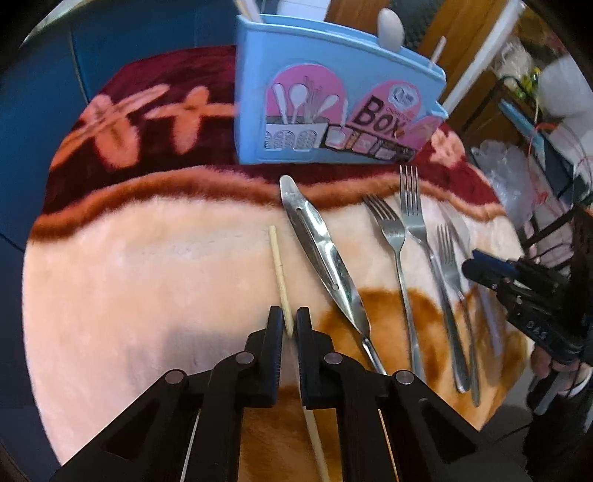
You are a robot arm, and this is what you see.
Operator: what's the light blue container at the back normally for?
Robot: Holding kitchen utensils.
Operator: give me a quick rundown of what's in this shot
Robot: A black gripper is over a thin wooden stick on a fuzzy patterned cloth, with metal cutlery beside it, a light blue box behind and another gripper at the right.
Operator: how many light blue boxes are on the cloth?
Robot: There is one light blue box.
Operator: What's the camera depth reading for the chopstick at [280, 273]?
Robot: around 13.1 centimeters
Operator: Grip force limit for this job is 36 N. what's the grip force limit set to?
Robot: The grip force limit is 36 N.
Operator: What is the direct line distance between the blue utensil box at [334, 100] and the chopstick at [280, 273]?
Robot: around 11.4 centimeters
